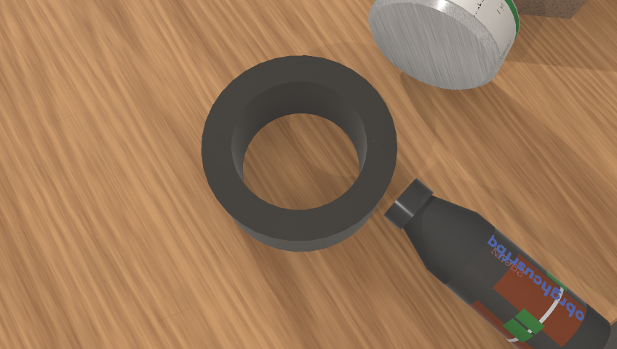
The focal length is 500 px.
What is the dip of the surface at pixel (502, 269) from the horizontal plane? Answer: about 1 degree
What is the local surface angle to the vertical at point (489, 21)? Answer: about 56 degrees
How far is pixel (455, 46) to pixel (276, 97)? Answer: about 0.108 m
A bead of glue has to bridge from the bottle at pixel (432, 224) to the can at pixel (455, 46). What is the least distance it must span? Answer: about 0.069 m
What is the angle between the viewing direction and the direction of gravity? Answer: about 16 degrees
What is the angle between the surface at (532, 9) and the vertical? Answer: about 0 degrees
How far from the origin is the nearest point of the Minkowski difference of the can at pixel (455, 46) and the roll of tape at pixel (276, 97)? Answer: about 0.037 m
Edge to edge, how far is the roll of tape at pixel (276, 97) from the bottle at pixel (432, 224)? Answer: about 0.006 m
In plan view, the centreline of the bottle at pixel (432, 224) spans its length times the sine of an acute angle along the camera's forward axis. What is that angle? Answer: about 43 degrees
